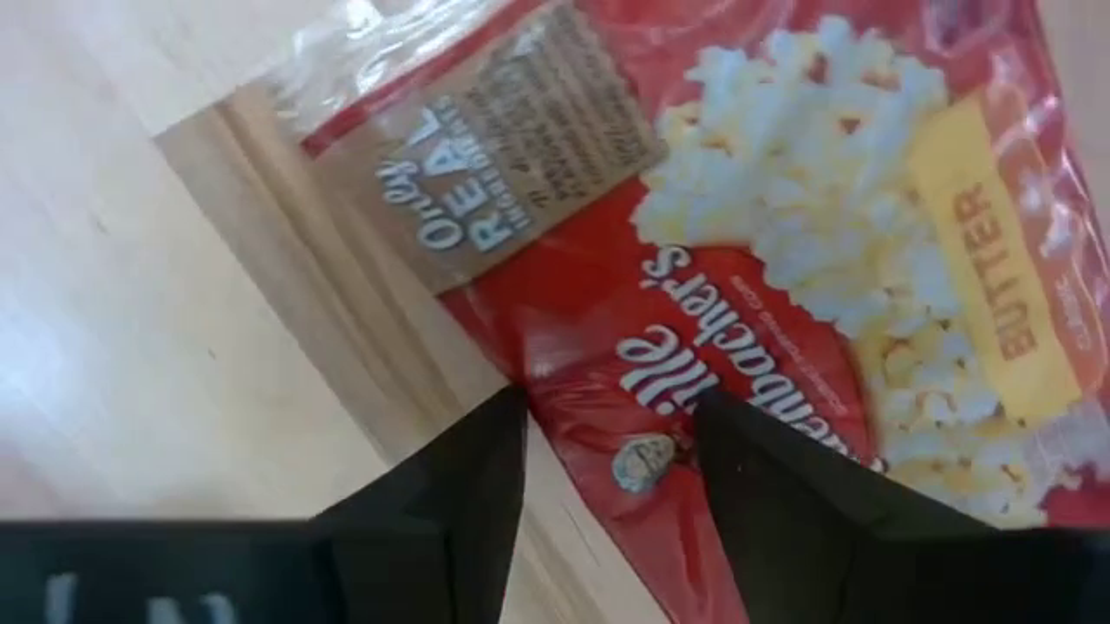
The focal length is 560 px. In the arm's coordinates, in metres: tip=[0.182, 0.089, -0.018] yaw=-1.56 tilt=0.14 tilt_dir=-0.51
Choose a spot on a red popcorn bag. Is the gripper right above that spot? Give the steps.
Red popcorn bag: at (737, 196)
Spot straight below the gripper: (617, 409)
Error right in the image ≈ 0.016 m
Error up in the image ≈ 0.041 m
Image right, in the arm's axes = (cos(yaw), sin(yaw)) = (cos(-1.56), sin(-1.56)) = (0.011, -1.000)
Image up, in the arm's axes = (-sin(yaw), cos(yaw)) = (1.000, 0.011)
Move = error right × image right + error up × image up = 0.016 × (0.011, -1.000) + 0.041 × (1.000, 0.011) = (0.041, -0.016) m
Goal = tip + move = (0.182, 0.089) + (0.041, -0.016) = (0.223, 0.073) m
Distance to move = √(0.041² + (-0.016)²) = 0.044 m
Lined up (within 0.02 m)? 0.044 ≥ 0.02, so no
